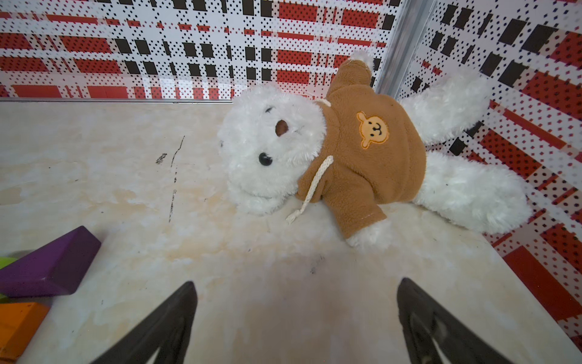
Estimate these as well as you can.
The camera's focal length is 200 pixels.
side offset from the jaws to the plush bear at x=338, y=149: right 4.4 centimeters
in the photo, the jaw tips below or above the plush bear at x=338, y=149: below
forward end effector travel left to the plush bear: 13.3 centimeters
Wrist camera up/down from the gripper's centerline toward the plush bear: up
